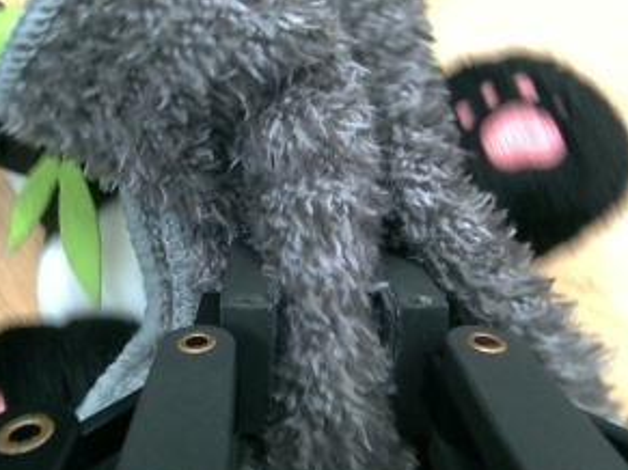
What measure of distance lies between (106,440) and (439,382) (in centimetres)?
4.9

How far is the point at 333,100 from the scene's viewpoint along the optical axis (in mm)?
90

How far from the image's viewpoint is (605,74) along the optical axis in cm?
28.8

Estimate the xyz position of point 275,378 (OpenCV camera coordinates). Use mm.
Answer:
(-7, 24, 78)

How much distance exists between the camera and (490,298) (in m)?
0.092

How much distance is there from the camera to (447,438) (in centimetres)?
7.1

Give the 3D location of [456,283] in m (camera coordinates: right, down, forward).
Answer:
(0.027, 0.009, 0.093)

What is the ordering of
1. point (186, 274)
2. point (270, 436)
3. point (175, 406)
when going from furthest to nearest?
1. point (186, 274)
2. point (270, 436)
3. point (175, 406)

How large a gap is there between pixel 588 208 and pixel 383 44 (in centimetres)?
8.0

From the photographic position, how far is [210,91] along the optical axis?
0.290 feet

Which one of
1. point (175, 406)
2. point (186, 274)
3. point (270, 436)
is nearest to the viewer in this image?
point (175, 406)

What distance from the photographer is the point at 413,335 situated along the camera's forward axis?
7.8cm

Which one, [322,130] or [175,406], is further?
[322,130]

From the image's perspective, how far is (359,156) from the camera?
3.51 inches

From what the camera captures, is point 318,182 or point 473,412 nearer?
point 473,412

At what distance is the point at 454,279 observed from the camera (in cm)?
9.3

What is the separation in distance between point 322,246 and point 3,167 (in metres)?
0.160

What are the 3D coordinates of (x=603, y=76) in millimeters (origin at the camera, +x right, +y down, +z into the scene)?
(167, -92, 287)

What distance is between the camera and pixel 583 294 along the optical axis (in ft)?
0.679

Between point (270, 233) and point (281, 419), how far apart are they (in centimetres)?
3.2

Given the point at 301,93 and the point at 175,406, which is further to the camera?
the point at 301,93

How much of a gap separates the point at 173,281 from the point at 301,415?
0.047 m
